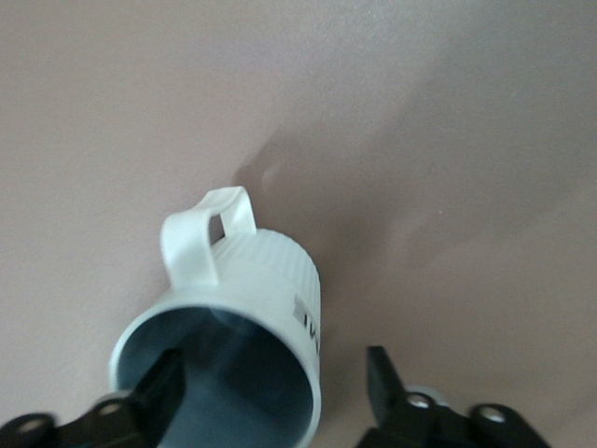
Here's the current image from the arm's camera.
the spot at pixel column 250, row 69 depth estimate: 18.7 cm
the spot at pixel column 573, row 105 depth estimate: 17.7 cm
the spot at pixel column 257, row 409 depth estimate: 16.3 cm
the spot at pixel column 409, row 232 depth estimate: 20.3 cm
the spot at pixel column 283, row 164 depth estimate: 20.0 cm
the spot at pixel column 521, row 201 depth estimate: 19.2 cm
